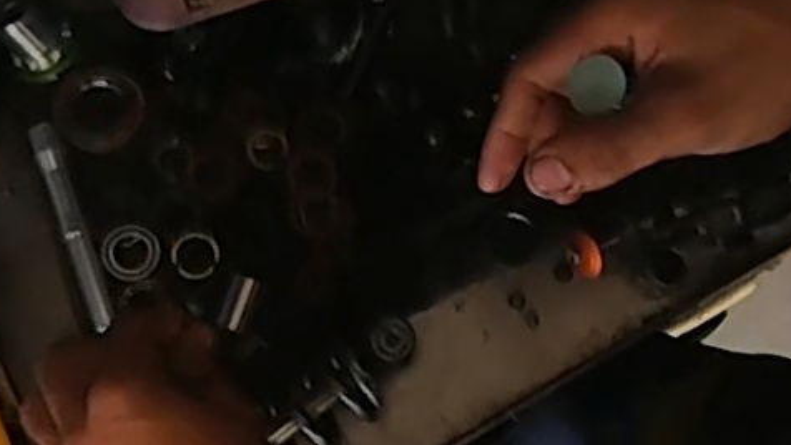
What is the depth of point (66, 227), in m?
0.528
